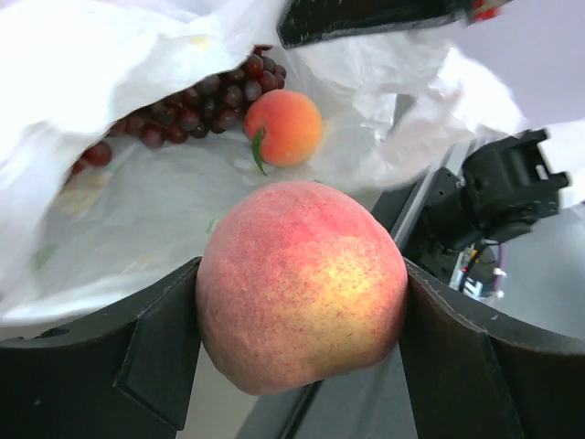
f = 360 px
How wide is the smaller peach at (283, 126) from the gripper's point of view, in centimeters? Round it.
7 cm
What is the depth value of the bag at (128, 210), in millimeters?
303 mm
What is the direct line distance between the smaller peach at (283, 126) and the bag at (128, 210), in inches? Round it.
6 in
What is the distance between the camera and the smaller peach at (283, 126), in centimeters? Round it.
34 cm
